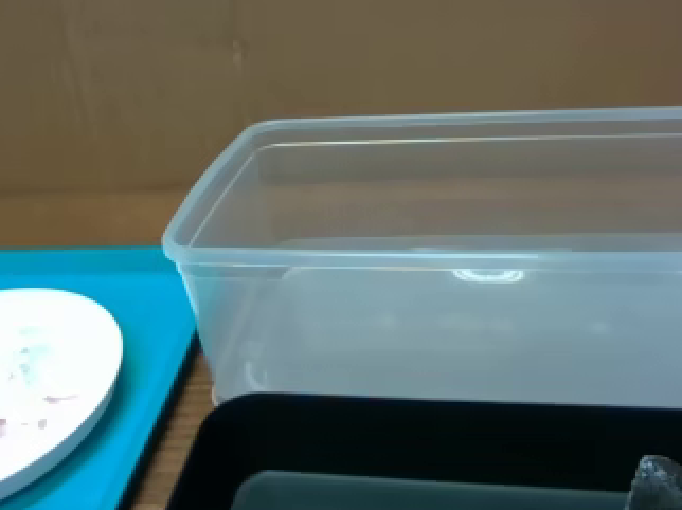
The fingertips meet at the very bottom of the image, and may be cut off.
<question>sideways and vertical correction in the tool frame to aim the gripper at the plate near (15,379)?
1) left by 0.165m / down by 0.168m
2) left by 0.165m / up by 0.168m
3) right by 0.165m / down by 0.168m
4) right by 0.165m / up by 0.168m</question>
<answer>1)</answer>
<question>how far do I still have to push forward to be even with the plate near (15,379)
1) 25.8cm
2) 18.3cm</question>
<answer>1)</answer>
